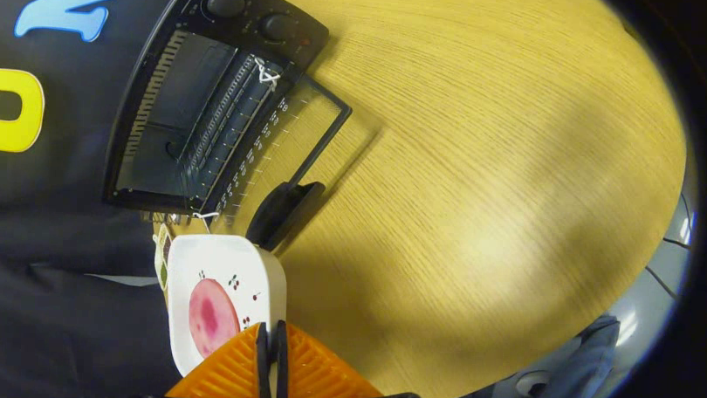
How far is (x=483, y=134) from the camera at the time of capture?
0.186 metres

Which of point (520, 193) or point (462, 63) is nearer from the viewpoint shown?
point (520, 193)

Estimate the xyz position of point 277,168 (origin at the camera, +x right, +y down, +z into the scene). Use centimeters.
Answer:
(-8.8, -4.2, 31.7)

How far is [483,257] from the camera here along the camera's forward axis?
0.579ft

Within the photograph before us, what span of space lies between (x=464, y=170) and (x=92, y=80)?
78.3cm

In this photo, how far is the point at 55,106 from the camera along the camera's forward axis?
349mm

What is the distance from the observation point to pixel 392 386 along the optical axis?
7.42 inches

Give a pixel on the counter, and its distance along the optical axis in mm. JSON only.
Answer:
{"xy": [482, 153], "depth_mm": 186}

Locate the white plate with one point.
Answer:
(229,275)

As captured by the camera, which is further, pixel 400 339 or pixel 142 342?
pixel 142 342

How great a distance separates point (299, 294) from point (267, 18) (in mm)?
325

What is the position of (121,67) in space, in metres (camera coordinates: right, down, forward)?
(-0.527, -0.391, 0.433)

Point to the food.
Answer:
[213, 316]

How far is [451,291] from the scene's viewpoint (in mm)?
185

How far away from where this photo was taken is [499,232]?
0.564ft

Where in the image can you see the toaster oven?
(202,109)

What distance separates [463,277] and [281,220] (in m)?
0.164

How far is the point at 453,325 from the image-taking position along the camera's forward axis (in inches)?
6.95

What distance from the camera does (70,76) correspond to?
0.339m

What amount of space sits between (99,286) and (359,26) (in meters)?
0.847

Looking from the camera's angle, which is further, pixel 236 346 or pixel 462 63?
pixel 462 63
